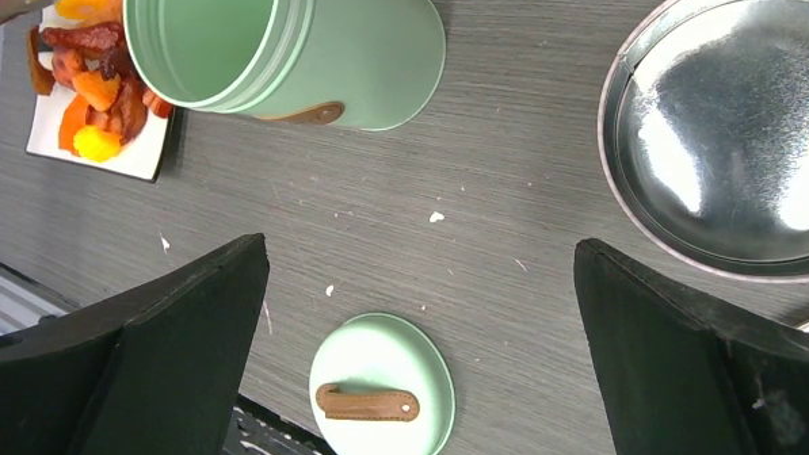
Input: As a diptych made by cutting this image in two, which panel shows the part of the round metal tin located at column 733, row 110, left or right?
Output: right
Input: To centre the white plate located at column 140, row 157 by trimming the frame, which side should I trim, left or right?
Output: right
